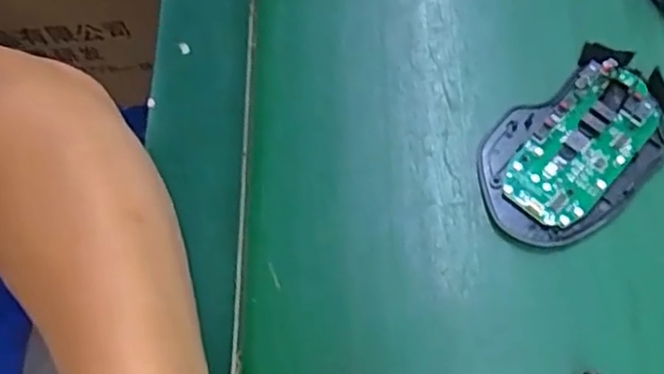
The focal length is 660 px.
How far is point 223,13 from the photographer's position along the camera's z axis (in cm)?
39.5

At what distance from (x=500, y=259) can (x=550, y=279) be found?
0.084 feet

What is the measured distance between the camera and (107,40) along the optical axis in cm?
63.5

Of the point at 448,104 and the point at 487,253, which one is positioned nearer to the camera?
the point at 487,253

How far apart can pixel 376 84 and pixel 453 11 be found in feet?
0.200

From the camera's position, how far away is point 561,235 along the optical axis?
0.306 metres

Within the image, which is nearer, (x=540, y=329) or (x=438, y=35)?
(x=540, y=329)

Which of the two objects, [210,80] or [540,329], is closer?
[540,329]

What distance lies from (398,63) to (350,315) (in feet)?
0.464

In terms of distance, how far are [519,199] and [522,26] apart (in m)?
0.103

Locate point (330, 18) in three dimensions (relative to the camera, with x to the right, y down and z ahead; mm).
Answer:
(2, -97, 394)

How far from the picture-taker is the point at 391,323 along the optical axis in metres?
0.308

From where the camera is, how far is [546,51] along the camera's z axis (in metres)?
0.342

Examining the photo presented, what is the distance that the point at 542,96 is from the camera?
1.102 feet

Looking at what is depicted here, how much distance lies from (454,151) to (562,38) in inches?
3.36

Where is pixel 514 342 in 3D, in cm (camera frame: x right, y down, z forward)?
(8.4, 7.1, 29.1)

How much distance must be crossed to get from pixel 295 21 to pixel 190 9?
5.7 cm

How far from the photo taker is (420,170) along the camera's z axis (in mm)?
332

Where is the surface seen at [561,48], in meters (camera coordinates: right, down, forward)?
(0.122, -0.074, 0.338)

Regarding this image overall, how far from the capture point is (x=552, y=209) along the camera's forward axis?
0.307m

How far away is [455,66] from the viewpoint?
359 mm
